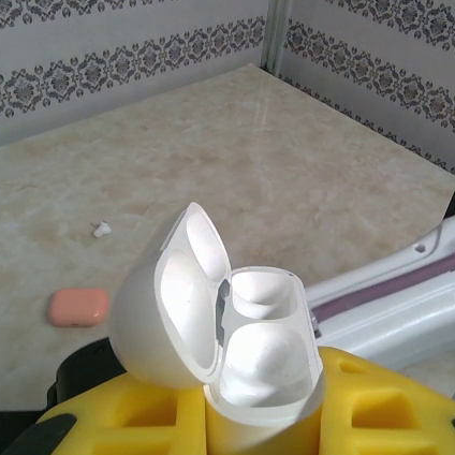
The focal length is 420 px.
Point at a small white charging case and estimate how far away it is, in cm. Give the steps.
Position in the image: (192, 321)
Edge pixels: (146, 249), (298, 421)
Span in pixels = √((298 − 146)² + (421 − 249)²) = 230 px
Physical span ≈ 3.9 cm
Distance = focal length × physical span ÷ span in pixels = 420 × 3.9 ÷ 230 = 7.1 cm
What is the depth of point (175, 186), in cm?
65.0
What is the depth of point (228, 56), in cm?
94.6
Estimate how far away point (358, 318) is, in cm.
20.1
